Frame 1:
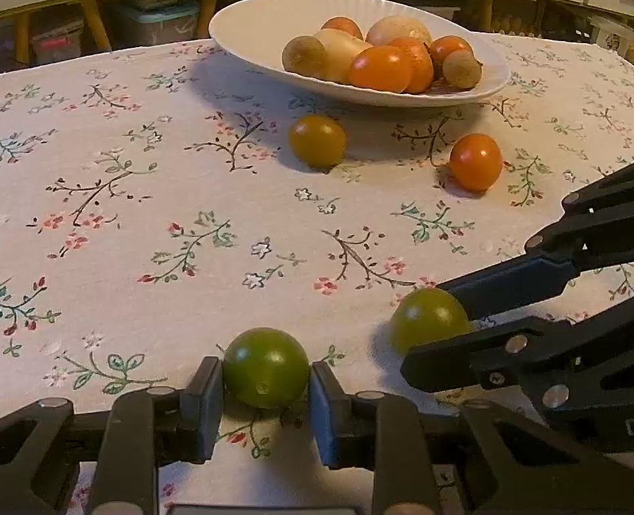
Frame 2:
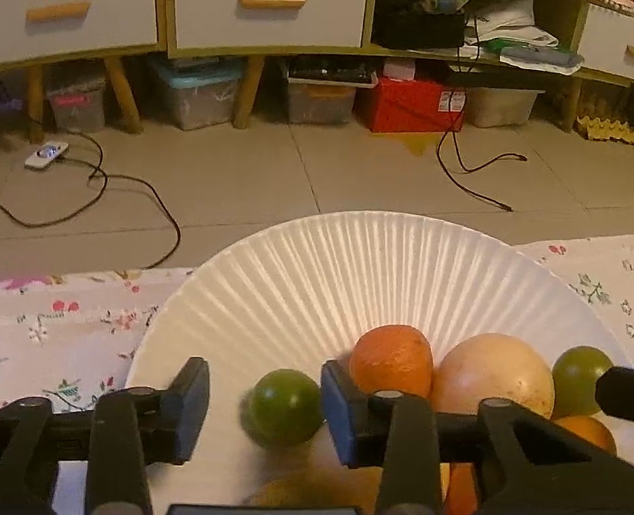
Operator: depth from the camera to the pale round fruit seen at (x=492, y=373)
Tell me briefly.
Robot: Estimated at 0.173 m.
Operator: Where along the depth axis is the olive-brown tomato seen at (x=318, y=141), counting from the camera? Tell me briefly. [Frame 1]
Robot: 0.256 m.
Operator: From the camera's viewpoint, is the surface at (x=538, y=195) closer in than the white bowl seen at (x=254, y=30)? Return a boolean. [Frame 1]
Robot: true
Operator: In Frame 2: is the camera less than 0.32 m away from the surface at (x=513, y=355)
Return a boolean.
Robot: true
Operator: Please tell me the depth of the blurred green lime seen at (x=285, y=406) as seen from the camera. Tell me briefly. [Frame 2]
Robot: 0.168 m.
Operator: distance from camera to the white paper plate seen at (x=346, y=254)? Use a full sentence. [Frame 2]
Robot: The white paper plate seen at (x=346, y=254) sits about 0.230 m away.
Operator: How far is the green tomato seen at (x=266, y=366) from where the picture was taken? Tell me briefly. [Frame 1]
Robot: It's 0.148 m away.
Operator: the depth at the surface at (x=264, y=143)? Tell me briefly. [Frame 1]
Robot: 0.278 m, roughly.
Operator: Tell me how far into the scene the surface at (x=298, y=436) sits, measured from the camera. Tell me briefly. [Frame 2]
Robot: I'd say 0.169 m.
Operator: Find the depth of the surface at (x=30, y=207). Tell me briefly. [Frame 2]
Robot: Depth: 0.764 m.
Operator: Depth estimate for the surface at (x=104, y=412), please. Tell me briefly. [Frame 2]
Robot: 0.091 m.
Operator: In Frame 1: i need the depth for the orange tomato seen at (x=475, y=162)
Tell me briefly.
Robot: The depth is 0.256 m.
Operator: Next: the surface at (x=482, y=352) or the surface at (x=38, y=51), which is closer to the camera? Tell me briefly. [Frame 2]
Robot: It's the surface at (x=482, y=352).
